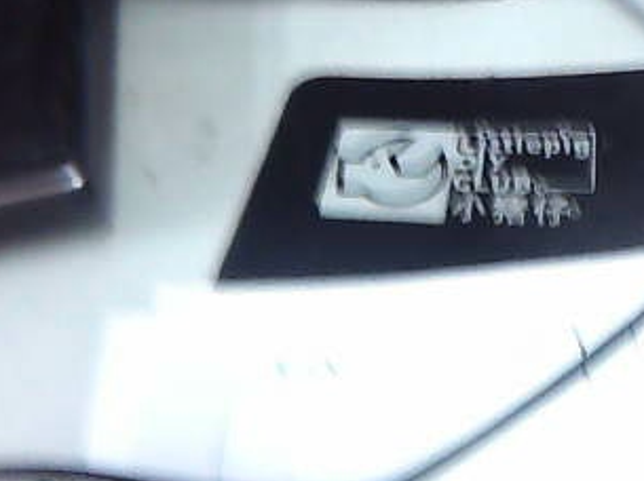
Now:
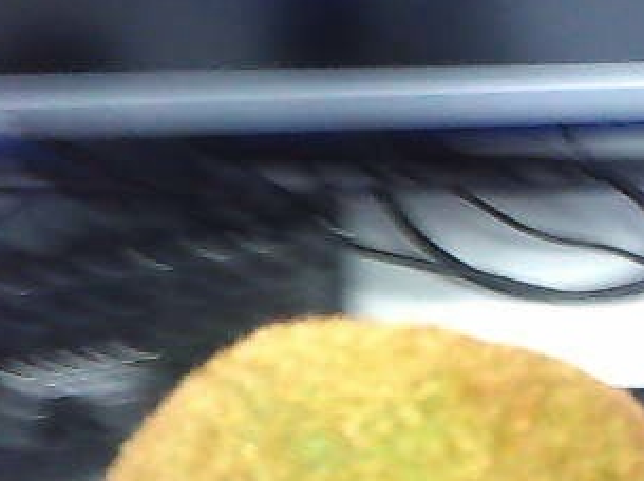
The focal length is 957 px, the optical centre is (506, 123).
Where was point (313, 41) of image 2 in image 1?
out of view
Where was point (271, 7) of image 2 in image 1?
out of view
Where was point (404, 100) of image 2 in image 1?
out of view
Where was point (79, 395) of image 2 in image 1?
out of view
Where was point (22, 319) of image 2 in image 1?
out of view
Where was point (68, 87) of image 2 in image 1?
out of view
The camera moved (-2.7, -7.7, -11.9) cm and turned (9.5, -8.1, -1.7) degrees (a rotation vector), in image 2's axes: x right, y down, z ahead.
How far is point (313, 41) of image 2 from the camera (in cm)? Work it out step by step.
Same point in image 1: out of view, so can't triangulate
Estimated depth ≈ 31.4 cm
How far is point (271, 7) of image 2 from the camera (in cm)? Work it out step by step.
Same point in image 1: out of view, so can't triangulate
Estimated depth ≈ 30.7 cm
